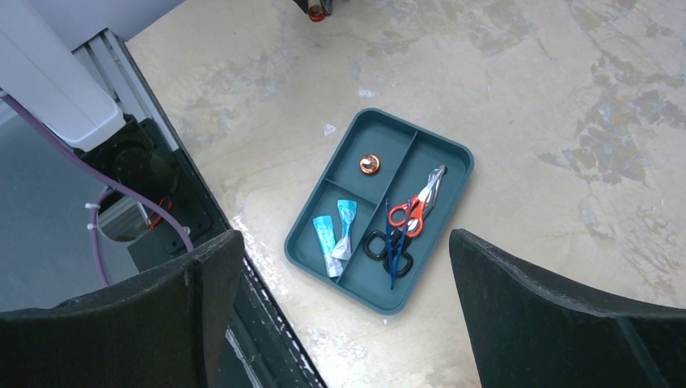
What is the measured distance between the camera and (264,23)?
528 millimetres

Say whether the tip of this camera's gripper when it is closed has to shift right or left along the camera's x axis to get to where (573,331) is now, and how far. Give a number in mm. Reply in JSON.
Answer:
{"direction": "right", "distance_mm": 45}

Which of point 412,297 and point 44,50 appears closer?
point 44,50

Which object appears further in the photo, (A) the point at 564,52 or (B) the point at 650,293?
(A) the point at 564,52

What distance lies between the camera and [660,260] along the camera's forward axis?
37.8cm

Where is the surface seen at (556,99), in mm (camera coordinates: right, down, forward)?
(258, -126, 435)

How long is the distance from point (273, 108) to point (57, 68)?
0.817ft

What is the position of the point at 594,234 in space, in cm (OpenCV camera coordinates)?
(27.8, 4.0, 39.4)

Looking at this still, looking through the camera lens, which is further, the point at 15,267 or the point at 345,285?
the point at 15,267

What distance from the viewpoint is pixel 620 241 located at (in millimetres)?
388

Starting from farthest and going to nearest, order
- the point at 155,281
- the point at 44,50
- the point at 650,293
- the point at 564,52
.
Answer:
1. the point at 564,52
2. the point at 650,293
3. the point at 44,50
4. the point at 155,281

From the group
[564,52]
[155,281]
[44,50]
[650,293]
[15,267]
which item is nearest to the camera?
[155,281]

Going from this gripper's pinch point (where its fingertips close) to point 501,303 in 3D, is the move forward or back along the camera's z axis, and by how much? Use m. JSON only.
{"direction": "back", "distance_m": 0.051}

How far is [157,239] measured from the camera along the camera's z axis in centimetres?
46.1

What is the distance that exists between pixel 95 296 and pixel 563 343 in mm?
103

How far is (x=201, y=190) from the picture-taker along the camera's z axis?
473 mm

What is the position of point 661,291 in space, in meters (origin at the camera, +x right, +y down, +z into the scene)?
(0.333, 0.098, 0.371)

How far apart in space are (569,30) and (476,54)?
4.86 inches

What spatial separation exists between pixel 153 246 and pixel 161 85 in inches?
9.79

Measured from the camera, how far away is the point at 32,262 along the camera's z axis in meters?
0.484

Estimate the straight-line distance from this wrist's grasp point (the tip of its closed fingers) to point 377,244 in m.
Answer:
0.280

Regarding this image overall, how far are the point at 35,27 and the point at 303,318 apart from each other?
0.361 meters

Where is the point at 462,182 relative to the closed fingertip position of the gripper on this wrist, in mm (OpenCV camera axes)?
(131, -35, 252)

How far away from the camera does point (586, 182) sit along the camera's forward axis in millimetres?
408

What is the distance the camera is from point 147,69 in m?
0.542

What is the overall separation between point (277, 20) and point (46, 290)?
0.498 meters

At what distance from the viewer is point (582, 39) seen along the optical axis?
448 millimetres
